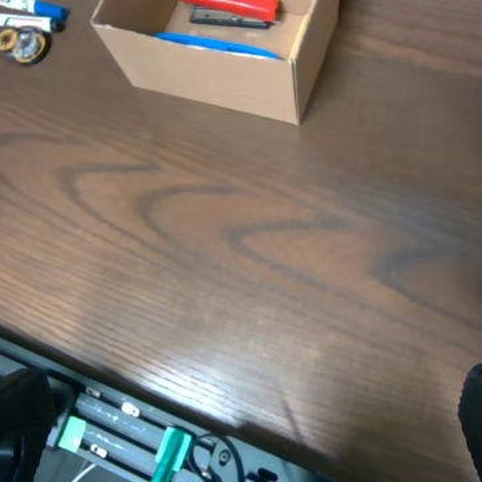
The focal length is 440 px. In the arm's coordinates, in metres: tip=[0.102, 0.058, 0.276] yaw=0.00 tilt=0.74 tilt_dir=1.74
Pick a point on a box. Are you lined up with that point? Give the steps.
Box: pixel (257, 86)
Where the gripper would land if lowered vertically: (303, 380)
Offset right in the picture ≈ -0.032 m
Offset up in the picture ≈ 0.251 m
Picture right, in the arm's axes = (cos(yaw), sin(yaw)) = (cos(0.00), sin(0.00)) = (1.000, 0.000)
Picture up, in the arm's axes = (-sin(yaw), cos(yaw)) = (0.000, 1.000)
Move = offset right · picture right + offset up · picture up = -0.032 · (1.000, 0.000) + 0.251 · (0.000, 1.000) = (-0.032, 0.251) m
Target = tip + move = (0.102, 0.058) + (-0.032, 0.251) = (0.070, 0.309) m
Length of the move = √((-0.032)² + 0.251²) = 0.253 m
Lined up (within 0.02 m)? 0.253 ≥ 0.02, so no
